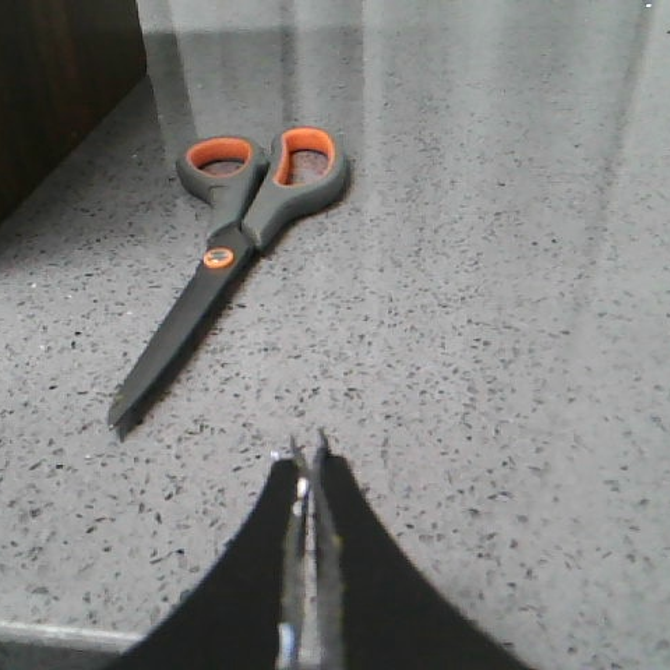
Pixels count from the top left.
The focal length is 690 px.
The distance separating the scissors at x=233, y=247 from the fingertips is 16.4 cm.
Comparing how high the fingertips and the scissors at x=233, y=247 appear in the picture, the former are lower.
